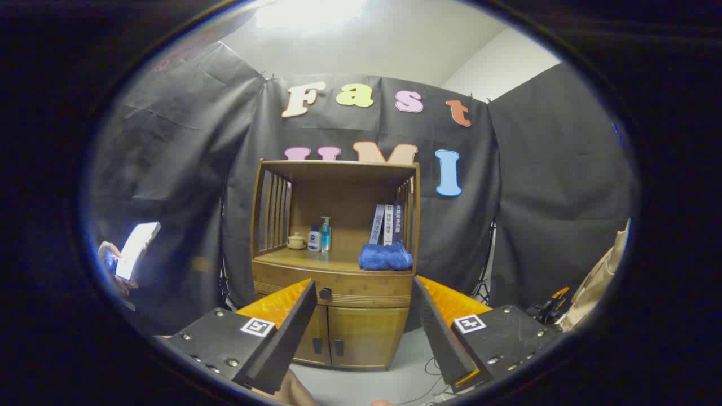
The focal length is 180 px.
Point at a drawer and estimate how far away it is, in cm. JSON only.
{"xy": [369, 289], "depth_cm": 52.4}
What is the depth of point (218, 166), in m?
0.736
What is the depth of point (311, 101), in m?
0.940
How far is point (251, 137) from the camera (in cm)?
85.2
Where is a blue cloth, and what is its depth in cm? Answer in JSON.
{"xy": [379, 257], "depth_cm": 55.6}
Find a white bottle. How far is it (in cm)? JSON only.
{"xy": [314, 235], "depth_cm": 81.3}
